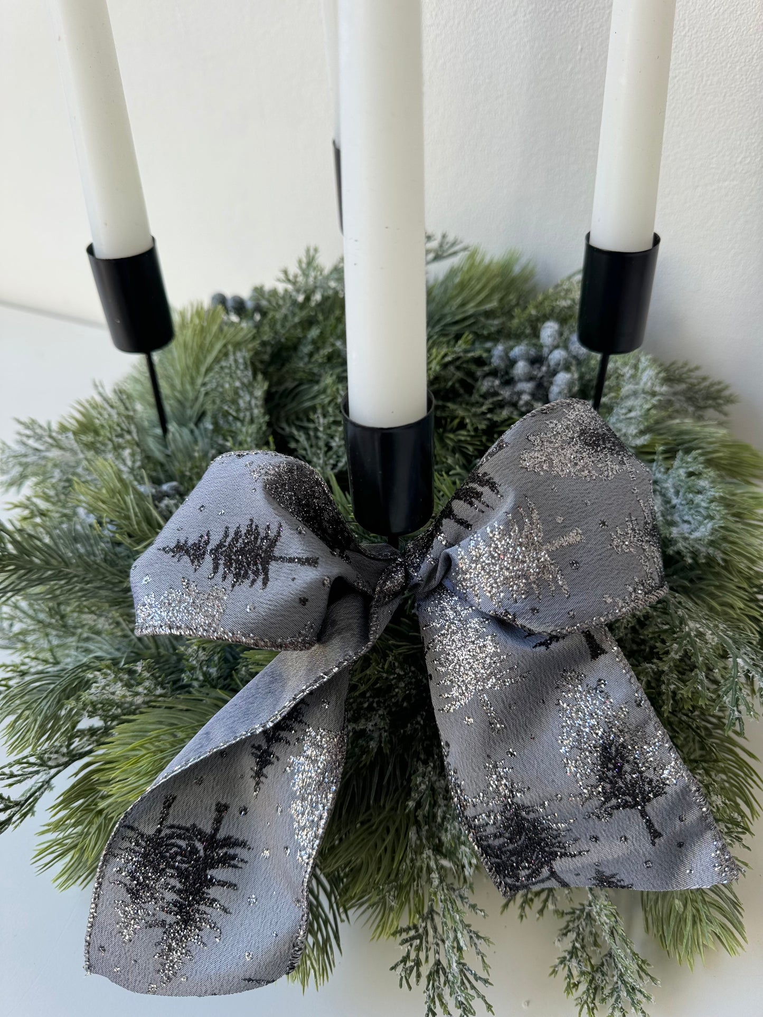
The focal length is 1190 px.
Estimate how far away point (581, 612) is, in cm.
32.3
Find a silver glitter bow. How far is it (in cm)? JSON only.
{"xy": [487, 696], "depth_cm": 33.1}
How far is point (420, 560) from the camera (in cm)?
34.8
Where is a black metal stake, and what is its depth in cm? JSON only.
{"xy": [137, 309], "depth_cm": 42.8}
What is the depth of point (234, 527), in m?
0.34
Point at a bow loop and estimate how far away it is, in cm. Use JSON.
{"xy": [249, 557], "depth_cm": 32.9}
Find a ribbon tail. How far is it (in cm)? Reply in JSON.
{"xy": [223, 847], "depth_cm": 33.3}
